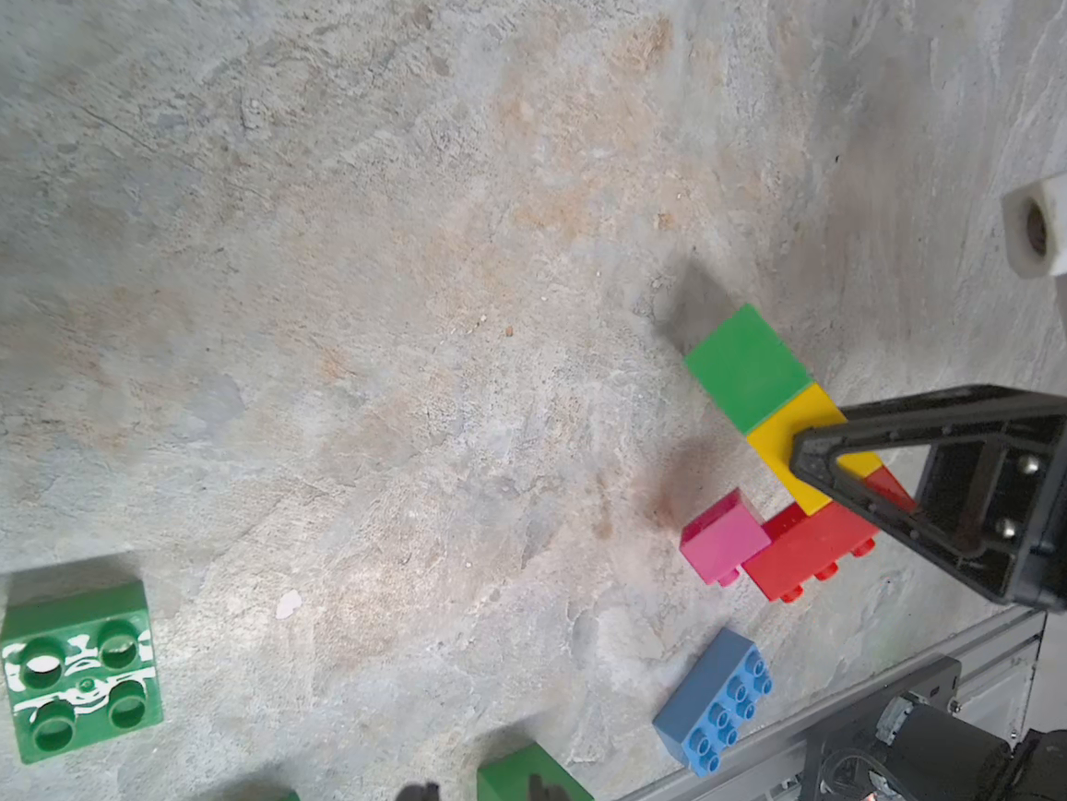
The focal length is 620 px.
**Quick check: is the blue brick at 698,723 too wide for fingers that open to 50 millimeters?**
No.

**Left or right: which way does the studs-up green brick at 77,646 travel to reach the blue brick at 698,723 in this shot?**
Right.

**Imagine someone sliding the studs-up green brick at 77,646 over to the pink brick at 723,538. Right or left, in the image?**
Right.

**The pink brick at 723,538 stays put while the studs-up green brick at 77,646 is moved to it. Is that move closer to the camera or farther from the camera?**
Farther.

